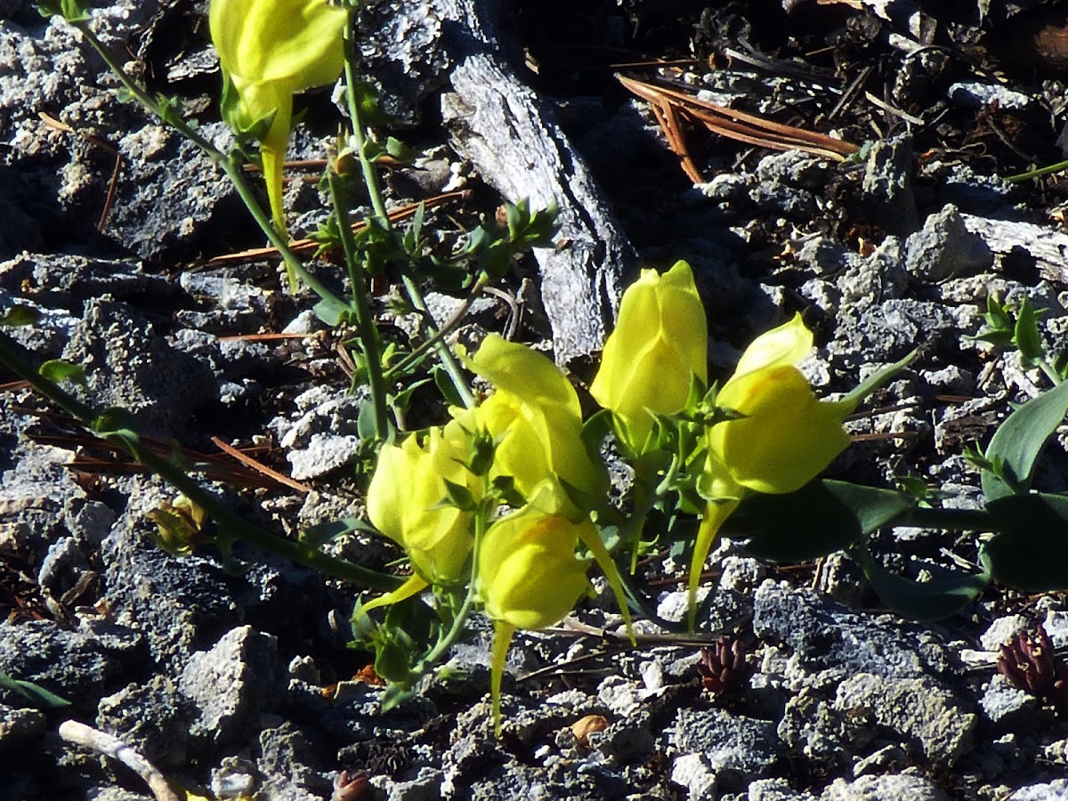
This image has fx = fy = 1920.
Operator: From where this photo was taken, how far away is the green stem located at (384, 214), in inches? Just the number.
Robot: 10.1
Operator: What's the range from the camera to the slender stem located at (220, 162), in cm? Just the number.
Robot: 23.8
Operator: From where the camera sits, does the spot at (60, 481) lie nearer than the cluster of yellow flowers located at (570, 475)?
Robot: no
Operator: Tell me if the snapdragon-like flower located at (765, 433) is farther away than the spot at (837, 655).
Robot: no
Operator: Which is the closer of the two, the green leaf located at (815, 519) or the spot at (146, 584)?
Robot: green leaf located at (815, 519)
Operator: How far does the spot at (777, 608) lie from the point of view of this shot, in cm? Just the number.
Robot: 28.0
